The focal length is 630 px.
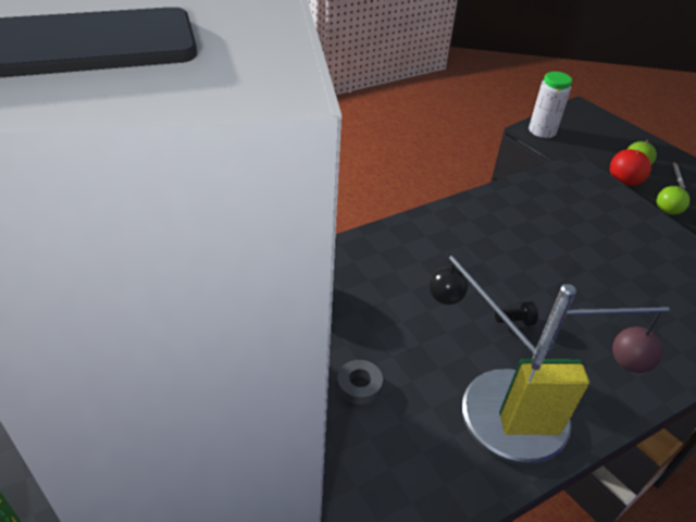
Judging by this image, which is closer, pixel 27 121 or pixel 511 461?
pixel 27 121

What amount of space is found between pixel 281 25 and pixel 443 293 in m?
0.546

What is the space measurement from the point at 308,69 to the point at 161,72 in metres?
0.089

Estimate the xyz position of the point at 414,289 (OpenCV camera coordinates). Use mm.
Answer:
(112, 48, 1059)

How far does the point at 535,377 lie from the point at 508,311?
0.344m

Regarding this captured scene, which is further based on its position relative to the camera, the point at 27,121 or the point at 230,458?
the point at 230,458

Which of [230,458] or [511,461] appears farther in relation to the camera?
[511,461]

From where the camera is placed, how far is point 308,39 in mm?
424

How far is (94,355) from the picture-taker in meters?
0.455

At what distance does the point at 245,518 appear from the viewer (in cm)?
67.1

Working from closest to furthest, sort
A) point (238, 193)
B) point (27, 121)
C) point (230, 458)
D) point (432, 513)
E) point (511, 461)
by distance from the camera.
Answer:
point (27, 121)
point (238, 193)
point (230, 458)
point (432, 513)
point (511, 461)

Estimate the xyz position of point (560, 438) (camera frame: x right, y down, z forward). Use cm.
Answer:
(28.7, 24.0, 85.2)

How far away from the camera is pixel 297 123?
350 millimetres

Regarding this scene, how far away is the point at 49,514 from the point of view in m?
0.756

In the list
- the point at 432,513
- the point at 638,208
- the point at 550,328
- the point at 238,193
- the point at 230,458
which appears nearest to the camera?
the point at 238,193

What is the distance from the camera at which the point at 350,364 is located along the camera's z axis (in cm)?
91.7

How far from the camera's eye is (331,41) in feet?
9.240

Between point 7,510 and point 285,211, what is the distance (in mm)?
528

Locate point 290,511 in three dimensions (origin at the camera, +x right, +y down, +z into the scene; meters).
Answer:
(-0.061, 0.269, 0.678)

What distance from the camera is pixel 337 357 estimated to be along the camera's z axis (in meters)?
0.949

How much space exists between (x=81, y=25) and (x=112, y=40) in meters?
0.032

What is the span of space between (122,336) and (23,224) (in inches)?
4.43

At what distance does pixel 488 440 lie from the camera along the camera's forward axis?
84.4cm
